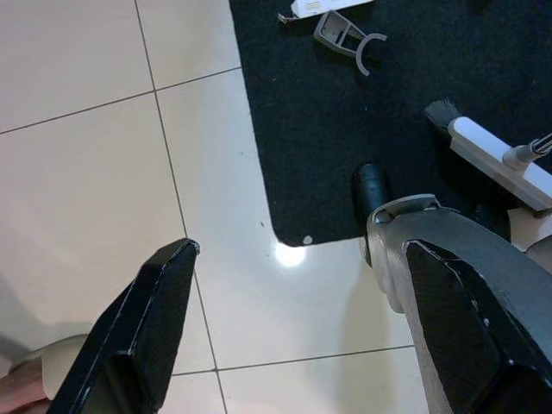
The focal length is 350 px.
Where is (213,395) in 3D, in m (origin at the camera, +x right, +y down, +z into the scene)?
(-0.138, 0.402, 0.728)

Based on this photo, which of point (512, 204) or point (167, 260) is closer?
point (167, 260)

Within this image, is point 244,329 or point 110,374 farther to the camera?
point 244,329

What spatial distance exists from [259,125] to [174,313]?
23.52 inches

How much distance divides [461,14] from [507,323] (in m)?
0.677

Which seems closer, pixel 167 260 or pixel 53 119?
pixel 167 260

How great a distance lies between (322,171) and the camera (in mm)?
653

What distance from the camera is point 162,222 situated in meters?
0.709

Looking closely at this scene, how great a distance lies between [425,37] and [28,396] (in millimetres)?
1029

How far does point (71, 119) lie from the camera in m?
0.717

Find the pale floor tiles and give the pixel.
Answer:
(103, 172)

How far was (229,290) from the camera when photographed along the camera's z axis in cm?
70.2

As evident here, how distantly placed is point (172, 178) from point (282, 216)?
23.2 centimetres

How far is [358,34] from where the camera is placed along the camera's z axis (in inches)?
23.75

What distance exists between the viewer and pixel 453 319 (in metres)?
0.084

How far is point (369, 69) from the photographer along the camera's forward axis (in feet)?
2.026

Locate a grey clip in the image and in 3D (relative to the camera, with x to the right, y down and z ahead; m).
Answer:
(345,34), at (0.114, -0.291, 0.601)

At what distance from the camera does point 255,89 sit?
65.5 centimetres

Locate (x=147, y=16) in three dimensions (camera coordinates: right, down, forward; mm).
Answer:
(-254, -363, 675)
